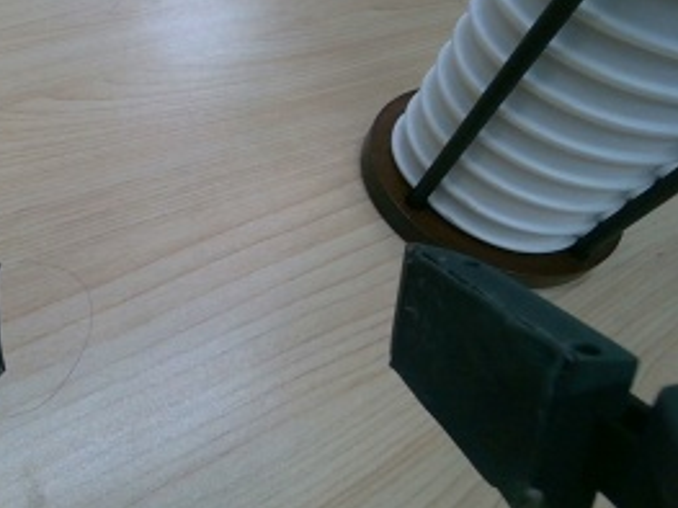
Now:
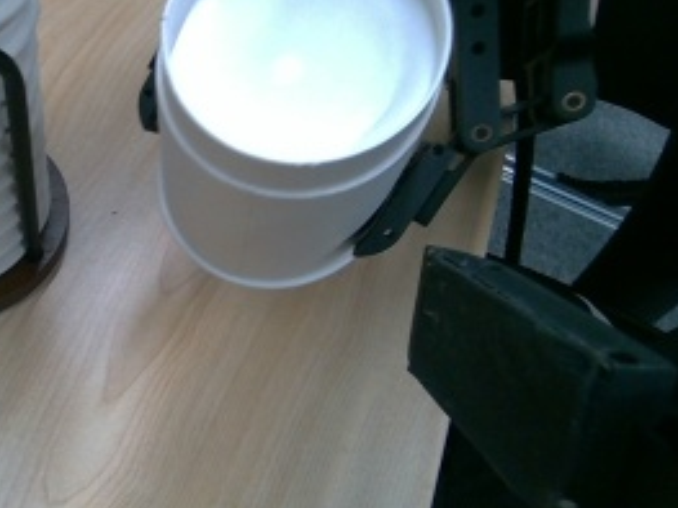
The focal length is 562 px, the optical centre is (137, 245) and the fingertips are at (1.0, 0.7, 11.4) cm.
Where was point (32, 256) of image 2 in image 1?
[576, 253]
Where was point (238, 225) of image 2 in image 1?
out of view
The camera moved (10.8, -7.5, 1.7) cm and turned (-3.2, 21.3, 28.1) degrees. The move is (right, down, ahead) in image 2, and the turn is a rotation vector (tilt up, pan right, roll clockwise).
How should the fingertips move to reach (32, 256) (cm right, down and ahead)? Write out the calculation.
Match in image 1: (576, 253)
Lens distortion: small
With the camera's turn undone = (576, 253) rotated by (3.2, -21.3, -28.1) degrees = (270, 95)
Disparity in x = 270 - 32 = 238 px
Pixels from centre = 270 - 137 = 133 px
Depth = (focal length × move right - pixels from centre × move ahead) / disparity = (562 × 10.8 - 133 × 1.7) / 238 = (6069.6 - 226.1) / 238 = 5843.5 / 238 = 24.6 cm
Right of the camera = (x - centre x) × depth / focal length = (32 - 137) × 24.6 / 562 = -4.6 cm
Down from the camera = (y - centre y) × depth / focal length = (256 - 245) × 24.6 / 562 = 0.5 cm
From the fingertips = (right, down, depth) - fingertips = (-4.6, 0.5, 24.6) - (1.0, 0.7, 11.4) = (-5.6, -0.2, 13.2) cm
Between the fingers? no
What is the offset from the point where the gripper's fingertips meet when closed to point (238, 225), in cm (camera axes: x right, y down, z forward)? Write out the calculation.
Match in image 1: out of view, so can't triangulate
Depth ≈ 14.0 cm
Right of the camera = (x - centre x) × depth / focal length = (238 - 137) × 14.0 / 562 = 2.5 cm
Down from the camera = (y - centre y) × depth / focal length = (225 - 245) × 14.0 / 562 = -0.5 cm
From the fingertips = (right, down, depth) - fingertips = (2.5, -0.5, 14.0) - (1.0, 0.7, 11.4) = (1.5, -1.2, 2.6) cm
Between the fingers? no
